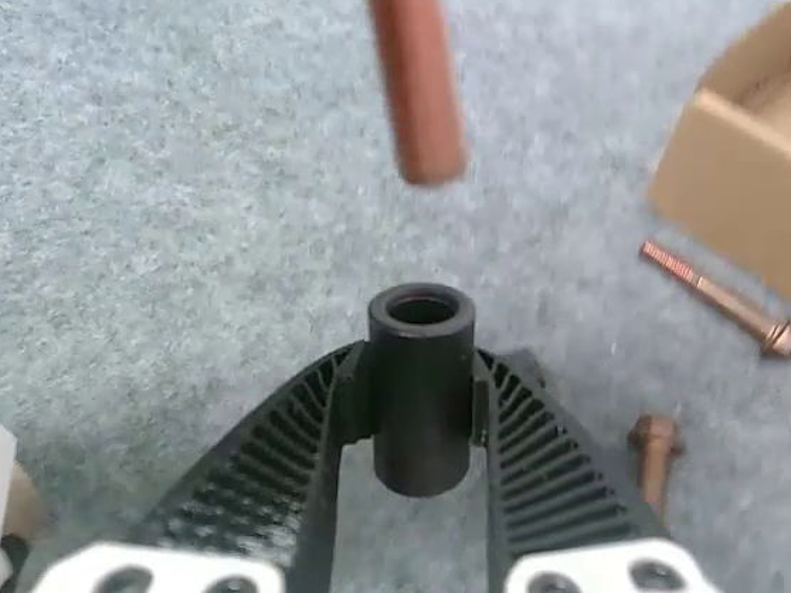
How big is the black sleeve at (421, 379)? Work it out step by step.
Real span ≈ 4.2 cm
Edges: (421, 283), (421, 497)
Span in pixels = 497 − 283 = 214 px
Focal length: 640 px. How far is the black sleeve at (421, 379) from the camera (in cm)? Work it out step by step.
Distance from the camera = focal length × real span / span in pixels = 640 × 4.2 / 214 = 12.6 cm
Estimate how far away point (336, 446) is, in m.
0.107
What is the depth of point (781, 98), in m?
0.370
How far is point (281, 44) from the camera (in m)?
0.366
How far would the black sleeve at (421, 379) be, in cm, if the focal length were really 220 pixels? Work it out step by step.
Distance from the camera = focal length × real span / span in pixels = 220 × 4.2 / 214 = 4.3 cm
